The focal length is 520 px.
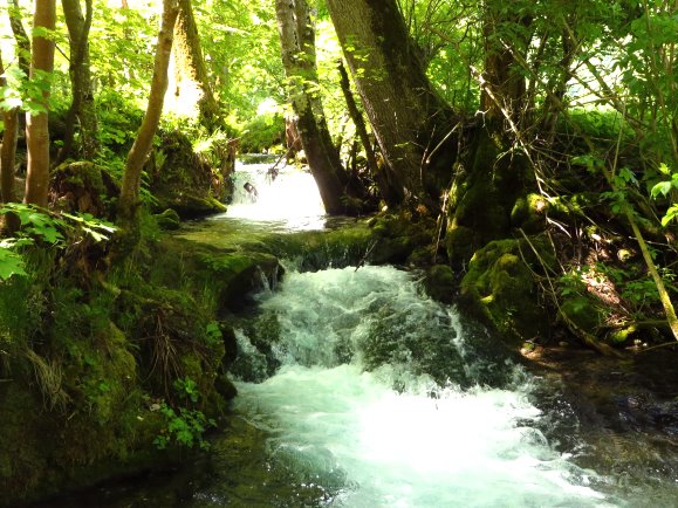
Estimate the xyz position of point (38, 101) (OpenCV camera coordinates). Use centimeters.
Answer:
(-179, -91, 316)

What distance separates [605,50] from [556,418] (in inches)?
147

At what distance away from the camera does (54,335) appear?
3576 mm

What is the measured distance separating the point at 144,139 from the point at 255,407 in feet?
8.60

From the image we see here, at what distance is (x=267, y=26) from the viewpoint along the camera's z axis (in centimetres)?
1364

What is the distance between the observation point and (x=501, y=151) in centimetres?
758

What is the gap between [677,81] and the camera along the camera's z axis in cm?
388

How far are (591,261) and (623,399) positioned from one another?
7.48 ft

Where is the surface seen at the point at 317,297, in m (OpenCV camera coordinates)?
(-0.28, 0.60, 7.09)

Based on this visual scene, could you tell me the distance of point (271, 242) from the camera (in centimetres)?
825

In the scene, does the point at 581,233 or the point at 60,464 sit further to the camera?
the point at 581,233

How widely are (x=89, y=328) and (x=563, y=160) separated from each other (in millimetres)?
6300

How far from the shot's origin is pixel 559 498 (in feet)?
12.0

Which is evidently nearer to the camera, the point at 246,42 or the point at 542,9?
the point at 542,9

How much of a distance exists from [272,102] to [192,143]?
8.20ft

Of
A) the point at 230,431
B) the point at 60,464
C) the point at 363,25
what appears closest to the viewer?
the point at 60,464

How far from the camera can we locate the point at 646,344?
590 cm

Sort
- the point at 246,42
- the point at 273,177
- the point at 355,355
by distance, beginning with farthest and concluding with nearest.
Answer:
the point at 246,42
the point at 273,177
the point at 355,355

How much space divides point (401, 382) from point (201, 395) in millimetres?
2123

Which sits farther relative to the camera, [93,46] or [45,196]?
[93,46]

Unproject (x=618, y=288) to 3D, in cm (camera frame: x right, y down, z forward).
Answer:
(350, 43, 634)

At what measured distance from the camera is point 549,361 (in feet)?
19.0

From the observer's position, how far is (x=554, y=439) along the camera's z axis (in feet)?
14.5
